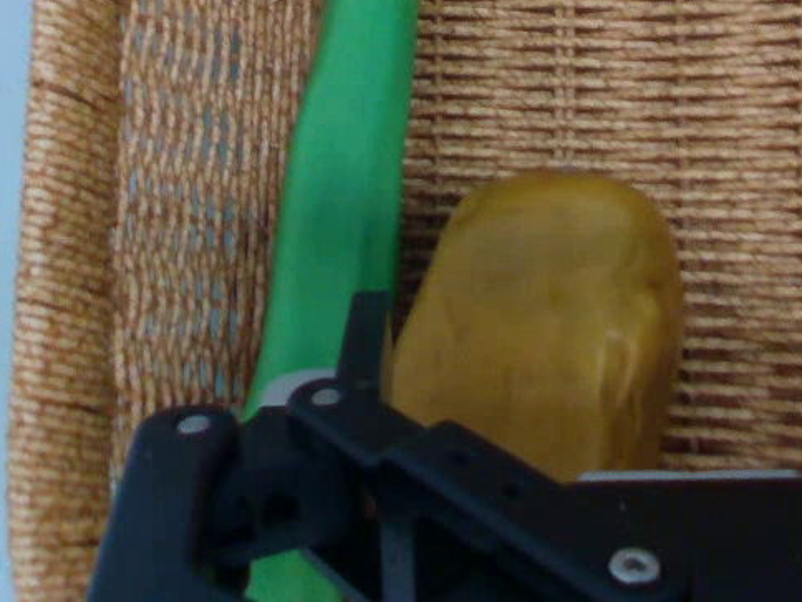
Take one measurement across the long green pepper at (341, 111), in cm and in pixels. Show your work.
Physical size ≈ 2.4 cm
Edges: (302, 105), (405, 122)
Size in the image = √((405 − 302)² + (122 − 105)²) = 104 px
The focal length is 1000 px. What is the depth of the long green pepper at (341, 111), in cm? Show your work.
Distance from the camera = focal length × physical size ÷ size in the image = 1000 × 2.4 ÷ 104 = 23.1 cm
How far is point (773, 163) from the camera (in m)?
0.236
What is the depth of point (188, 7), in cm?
24.6
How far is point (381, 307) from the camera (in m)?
0.175
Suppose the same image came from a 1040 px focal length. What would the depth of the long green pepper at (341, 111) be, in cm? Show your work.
Distance from the camera = focal length × physical size ÷ size in the image = 1040 × 2.4 ÷ 104 = 24.0 cm
